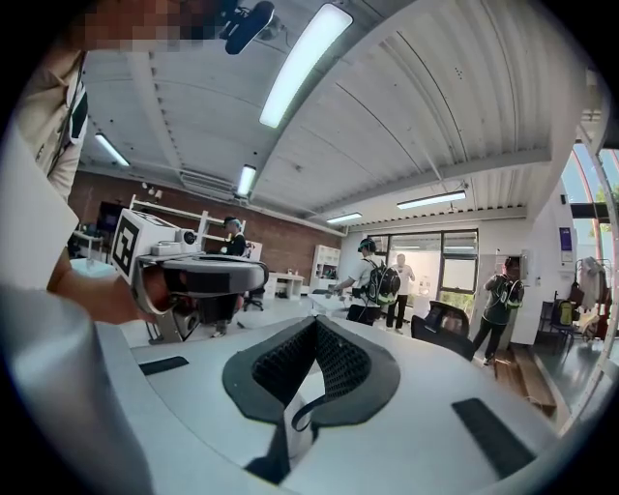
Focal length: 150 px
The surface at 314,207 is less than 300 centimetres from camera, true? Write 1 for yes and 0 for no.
0
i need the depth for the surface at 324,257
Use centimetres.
The surface at 324,257 lies at roughly 534.6 centimetres from the camera.
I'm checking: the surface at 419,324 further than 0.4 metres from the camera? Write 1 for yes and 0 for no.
1
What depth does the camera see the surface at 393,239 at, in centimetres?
The surface at 393,239 has a depth from the camera of 448.1 centimetres.
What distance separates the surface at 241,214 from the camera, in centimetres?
Looking through the camera, the surface at 241,214 is about 407.2 centimetres away.
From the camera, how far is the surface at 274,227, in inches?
The distance from the camera to the surface at 274,227 is 182.0 inches.
